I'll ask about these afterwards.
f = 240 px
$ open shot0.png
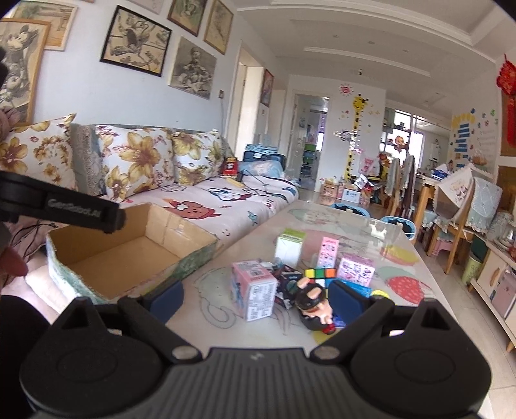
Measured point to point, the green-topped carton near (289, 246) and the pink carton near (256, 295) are 14.9 cm apart.
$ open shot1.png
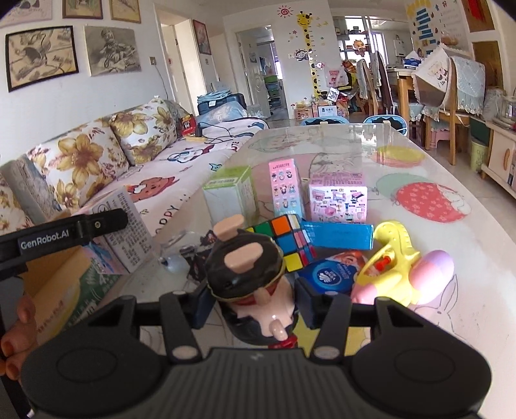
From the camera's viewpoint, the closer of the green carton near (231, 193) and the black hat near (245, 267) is the black hat.
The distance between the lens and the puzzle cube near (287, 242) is 19.0 cm.
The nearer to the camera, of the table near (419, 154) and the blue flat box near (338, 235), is the blue flat box.
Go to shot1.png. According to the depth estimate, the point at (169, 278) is 26.7 cm from the camera.
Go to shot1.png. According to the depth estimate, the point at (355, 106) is 343.2 cm from the camera.
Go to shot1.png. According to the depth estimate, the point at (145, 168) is 107.0 cm from the camera.
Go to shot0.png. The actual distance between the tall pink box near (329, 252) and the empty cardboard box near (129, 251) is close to 40.7 cm.
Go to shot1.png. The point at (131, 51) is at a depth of 126.4 cm.
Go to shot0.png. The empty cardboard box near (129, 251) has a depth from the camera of 46.0 cm.
